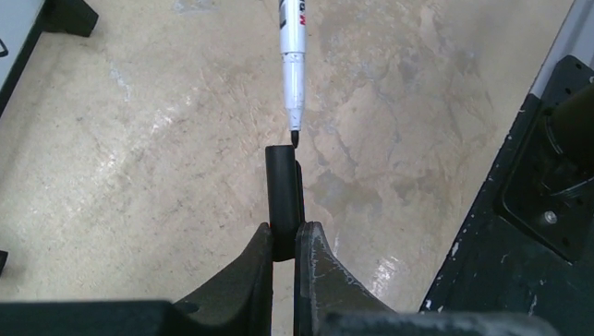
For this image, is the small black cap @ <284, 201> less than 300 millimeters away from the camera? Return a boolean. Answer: True
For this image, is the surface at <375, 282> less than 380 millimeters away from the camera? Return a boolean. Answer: True
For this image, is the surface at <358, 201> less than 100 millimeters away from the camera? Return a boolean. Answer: False
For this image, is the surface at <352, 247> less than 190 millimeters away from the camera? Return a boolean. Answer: False
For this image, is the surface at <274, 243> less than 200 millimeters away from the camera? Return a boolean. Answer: True
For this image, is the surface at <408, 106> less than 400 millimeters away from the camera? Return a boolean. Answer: True
